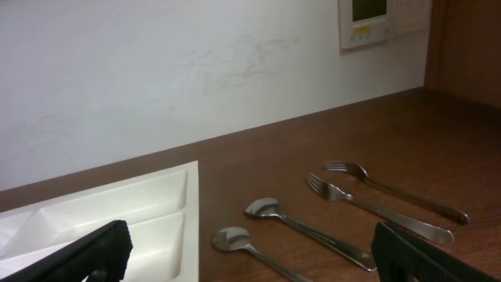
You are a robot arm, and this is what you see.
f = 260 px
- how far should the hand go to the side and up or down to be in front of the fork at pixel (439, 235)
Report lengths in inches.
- 8.2in right, then 5.4in down.
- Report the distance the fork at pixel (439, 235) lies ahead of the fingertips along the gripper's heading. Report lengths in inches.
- Roughly 5.4in.
